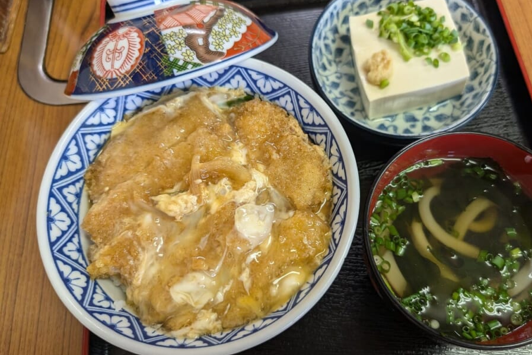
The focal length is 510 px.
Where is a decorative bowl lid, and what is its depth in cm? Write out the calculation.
Pixel: (163, 40)
Edges: (72, 66), (256, 16)
Apparent size = √((256 - 72)² + (66 - 16)²) = 191 px
True size ≈ 9.5 cm
Distance = focal length · true size / apparent size = 510 · 9.5 / 191 = 25.4 cm
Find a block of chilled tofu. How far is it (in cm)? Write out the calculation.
Pixel: (404, 73)
Edges: (354, 58), (467, 78)
Apparent size = √((467 - 354)² + (78 - 58)²) = 115 px
True size ≈ 7.0 cm
Distance = focal length · true size / apparent size = 510 · 7.0 / 115 = 31.0 cm
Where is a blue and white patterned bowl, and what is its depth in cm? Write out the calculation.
Pixel: (105, 292)
Edges: (47, 273), (350, 146)
Apparent size = √((350 - 47)² + (273 - 146)²) = 329 px
True size ≈ 15.9 cm
Distance = focal length · true size / apparent size = 510 · 15.9 / 329 = 24.6 cm
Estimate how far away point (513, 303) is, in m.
0.250
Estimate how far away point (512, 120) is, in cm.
31.3
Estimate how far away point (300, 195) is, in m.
0.255
